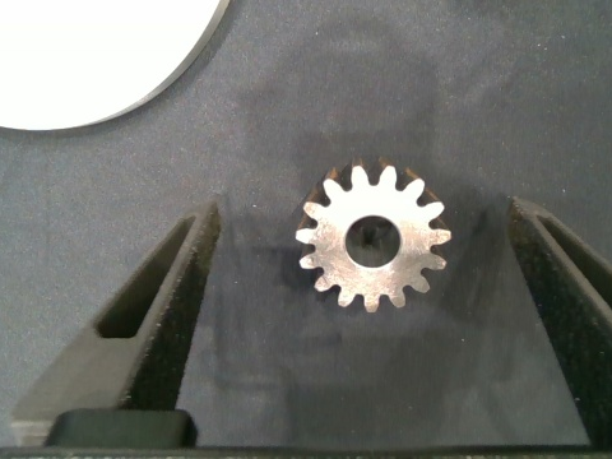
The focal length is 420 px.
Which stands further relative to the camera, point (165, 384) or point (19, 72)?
point (19, 72)

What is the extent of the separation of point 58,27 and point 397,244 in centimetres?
11.9

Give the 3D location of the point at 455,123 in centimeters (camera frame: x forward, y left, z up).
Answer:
(12.4, -4.6, 3.2)

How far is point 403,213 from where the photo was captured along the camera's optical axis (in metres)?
0.11

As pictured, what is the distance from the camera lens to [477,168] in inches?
4.98

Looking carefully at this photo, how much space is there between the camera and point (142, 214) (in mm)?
144

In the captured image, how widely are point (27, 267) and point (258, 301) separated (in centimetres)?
8.6

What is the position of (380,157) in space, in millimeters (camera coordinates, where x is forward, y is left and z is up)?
(129, -24, 23)

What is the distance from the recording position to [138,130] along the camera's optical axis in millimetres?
136

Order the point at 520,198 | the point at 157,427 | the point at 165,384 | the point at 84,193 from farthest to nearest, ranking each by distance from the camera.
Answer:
1. the point at 84,193
2. the point at 520,198
3. the point at 165,384
4. the point at 157,427

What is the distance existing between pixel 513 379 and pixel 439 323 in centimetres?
3.5

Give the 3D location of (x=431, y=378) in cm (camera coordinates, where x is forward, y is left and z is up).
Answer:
(14.8, -4.6, -5.4)

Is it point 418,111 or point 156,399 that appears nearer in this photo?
point 156,399

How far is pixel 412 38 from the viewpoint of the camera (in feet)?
0.39

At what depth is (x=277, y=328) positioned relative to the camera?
0.15m

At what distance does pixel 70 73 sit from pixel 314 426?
14.7 cm

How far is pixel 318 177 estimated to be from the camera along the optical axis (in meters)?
0.13

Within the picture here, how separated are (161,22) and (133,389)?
0.10 m

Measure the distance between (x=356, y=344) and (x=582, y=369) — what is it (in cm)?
7.6

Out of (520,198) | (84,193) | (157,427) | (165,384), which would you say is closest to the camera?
(157,427)

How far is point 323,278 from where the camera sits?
0.399ft

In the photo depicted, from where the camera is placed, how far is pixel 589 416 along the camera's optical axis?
0.270ft

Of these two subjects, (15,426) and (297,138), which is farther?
(297,138)
